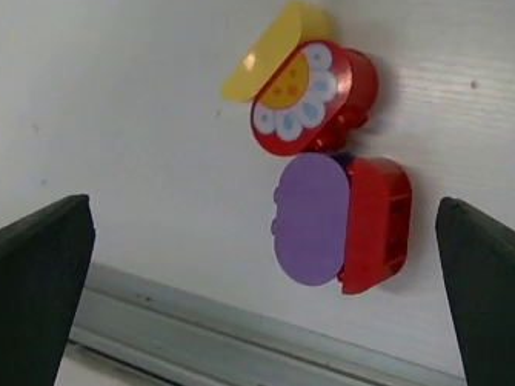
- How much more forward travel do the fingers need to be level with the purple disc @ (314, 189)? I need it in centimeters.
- Roughly 8.3 centimeters
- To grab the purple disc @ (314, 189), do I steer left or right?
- Right
